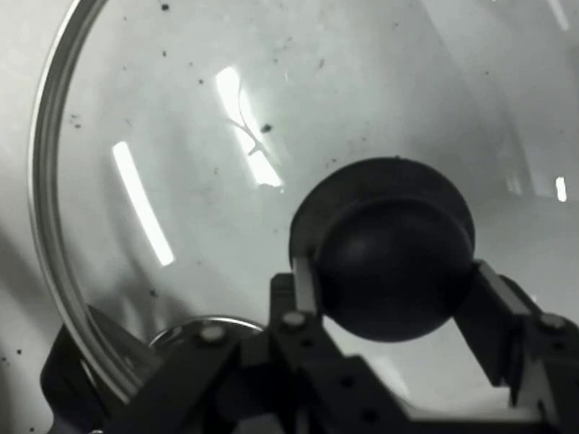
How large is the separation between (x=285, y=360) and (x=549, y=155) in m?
0.165

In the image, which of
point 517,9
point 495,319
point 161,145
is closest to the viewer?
point 495,319

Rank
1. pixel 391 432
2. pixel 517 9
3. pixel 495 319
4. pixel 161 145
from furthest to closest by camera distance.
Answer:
1. pixel 161 145
2. pixel 517 9
3. pixel 495 319
4. pixel 391 432

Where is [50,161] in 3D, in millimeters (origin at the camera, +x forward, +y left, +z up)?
(198, 89, 20)

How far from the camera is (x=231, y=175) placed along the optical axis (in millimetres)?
242

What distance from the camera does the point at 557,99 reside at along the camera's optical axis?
214mm

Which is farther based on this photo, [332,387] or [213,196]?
[213,196]

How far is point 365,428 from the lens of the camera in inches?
3.32

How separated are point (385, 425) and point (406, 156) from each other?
16.0 centimetres

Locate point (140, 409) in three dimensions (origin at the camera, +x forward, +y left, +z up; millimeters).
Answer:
(93, 27, -34)

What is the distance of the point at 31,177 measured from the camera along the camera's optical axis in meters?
0.194

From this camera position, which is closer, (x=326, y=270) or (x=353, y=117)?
(x=326, y=270)

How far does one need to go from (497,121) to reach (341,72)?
6.7 centimetres

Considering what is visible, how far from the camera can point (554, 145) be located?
220 millimetres

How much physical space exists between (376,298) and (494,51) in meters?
0.117

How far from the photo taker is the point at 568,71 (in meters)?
0.210

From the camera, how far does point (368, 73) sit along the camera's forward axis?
0.721 ft

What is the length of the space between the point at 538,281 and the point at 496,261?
0.070ft

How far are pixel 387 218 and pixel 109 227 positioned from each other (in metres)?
0.156

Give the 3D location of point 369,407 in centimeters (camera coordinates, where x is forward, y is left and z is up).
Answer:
(8.9, -1.4, -3.3)

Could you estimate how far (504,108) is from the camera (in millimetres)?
218

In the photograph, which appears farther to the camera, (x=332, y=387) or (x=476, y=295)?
(x=476, y=295)

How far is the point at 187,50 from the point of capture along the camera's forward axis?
226 mm
